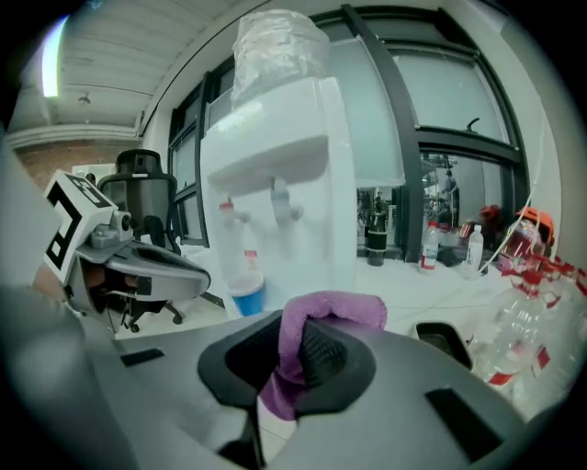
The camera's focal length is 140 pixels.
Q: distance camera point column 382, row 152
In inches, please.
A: 24.7
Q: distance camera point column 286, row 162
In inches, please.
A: 8.0
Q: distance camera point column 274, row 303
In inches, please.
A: 10.5
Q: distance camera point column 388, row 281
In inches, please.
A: 18.3
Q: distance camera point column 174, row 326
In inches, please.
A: 25.7
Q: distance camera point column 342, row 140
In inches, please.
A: 5.7
